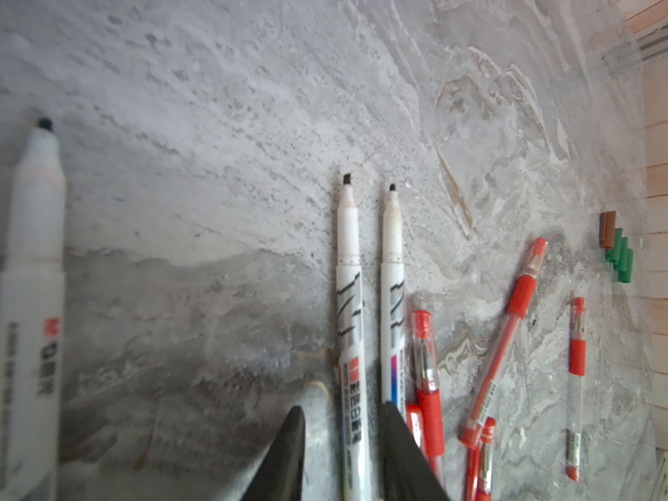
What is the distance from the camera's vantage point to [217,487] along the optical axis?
0.277 feet

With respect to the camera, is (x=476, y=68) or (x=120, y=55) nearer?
(x=120, y=55)

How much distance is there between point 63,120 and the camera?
0.229 ft

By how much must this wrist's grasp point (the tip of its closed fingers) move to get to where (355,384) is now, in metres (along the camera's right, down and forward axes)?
(0.005, -0.004, 0.013)

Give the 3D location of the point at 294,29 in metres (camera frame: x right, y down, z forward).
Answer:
(-0.014, -0.075, 0.104)

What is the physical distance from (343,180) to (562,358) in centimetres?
25.9

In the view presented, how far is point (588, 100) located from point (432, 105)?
0.28 m

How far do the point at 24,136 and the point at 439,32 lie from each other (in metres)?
0.18

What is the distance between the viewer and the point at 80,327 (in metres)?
0.07

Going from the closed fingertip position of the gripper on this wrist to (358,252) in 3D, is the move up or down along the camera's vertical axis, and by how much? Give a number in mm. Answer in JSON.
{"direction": "up", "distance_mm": 51}

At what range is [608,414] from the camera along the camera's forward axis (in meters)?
0.31

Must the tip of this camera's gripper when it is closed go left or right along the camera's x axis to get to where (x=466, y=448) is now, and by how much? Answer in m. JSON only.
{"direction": "right", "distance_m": 0.073}

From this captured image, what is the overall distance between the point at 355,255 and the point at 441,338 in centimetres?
7.3

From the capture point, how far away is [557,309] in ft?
0.77

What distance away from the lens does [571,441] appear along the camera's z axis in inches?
9.41

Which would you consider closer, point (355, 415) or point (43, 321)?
point (43, 321)

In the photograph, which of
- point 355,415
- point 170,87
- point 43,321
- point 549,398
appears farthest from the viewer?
point 549,398

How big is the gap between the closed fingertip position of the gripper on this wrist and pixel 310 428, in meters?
0.02

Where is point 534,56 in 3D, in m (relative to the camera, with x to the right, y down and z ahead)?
(0.159, -0.144, 0.220)

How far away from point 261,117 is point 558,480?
33.6cm

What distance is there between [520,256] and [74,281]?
0.24 metres

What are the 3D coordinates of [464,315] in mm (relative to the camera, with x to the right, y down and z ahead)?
(75, 35, 158)

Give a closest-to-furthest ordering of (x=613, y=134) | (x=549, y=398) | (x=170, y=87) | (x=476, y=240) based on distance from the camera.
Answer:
1. (x=170, y=87)
2. (x=476, y=240)
3. (x=549, y=398)
4. (x=613, y=134)

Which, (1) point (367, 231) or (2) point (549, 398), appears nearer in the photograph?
(1) point (367, 231)

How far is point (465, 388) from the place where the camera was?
157 millimetres

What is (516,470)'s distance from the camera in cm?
18.7

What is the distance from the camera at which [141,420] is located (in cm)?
7.5
